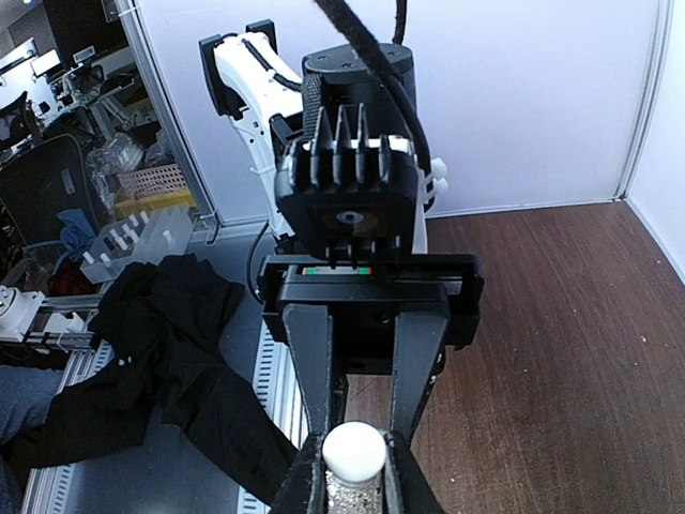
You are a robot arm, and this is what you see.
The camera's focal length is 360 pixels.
1. Tell me how far into the scene the surface at [246, 467] sits, measured from the camera. (in centimeters)
40.2 centimeters
2. does the camera sit more than 25 centimeters from the surface at [475, 458]
Yes or no?
Yes
3. How far away from the viewer does the surface at [217, 73] sit (centimeters)?
36.9 centimeters
4. Between the surface at [475, 458] and the surface at [443, 28], how far is it (centimeters)?
66.5 centimeters
5. Depth ordering question: the surface at [429, 258] in front of the surface at [184, 424] relative to the camera? Yes or no?
Yes
